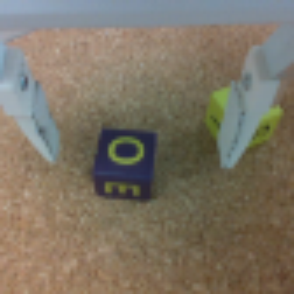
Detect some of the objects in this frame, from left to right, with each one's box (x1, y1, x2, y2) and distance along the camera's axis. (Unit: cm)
purple letter cube: [94, 130, 158, 200], 21.6 cm
yellow letter cube: [206, 88, 284, 147], 24.2 cm

